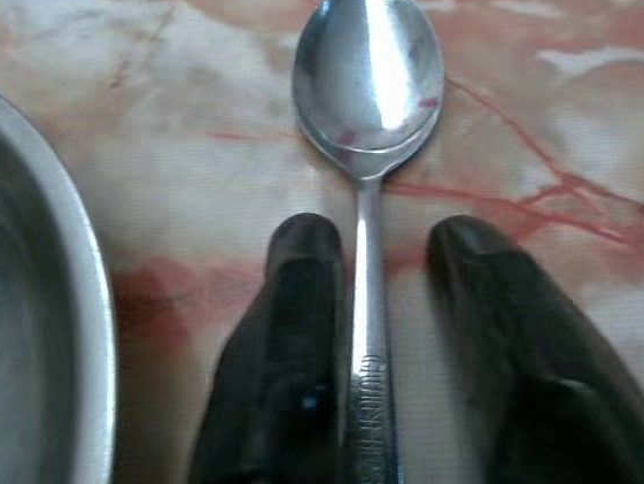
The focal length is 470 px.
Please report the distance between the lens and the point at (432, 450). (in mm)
81 millimeters

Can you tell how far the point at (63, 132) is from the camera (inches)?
5.2 inches

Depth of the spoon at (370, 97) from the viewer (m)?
0.128 meters

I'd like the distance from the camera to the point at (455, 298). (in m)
0.086 meters

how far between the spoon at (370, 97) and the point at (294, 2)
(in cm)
5.4 centimeters

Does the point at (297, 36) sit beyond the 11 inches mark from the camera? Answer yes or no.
no

